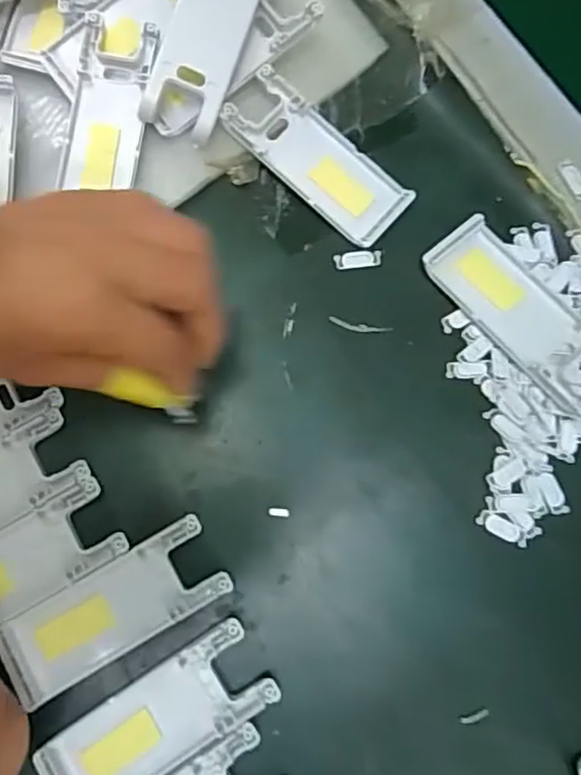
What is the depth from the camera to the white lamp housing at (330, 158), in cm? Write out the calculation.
Opposite edges: (238, 92), (391, 227)
Physical span across the view ≈ 10.6 cm
Apparent span = √((391 - 238)² + (227 - 92)²) = 204 px
Focal length ≈ 640 px
Depth = focal length · physical span / apparent span = 640 · 10.6 / 204 = 33.3 cm
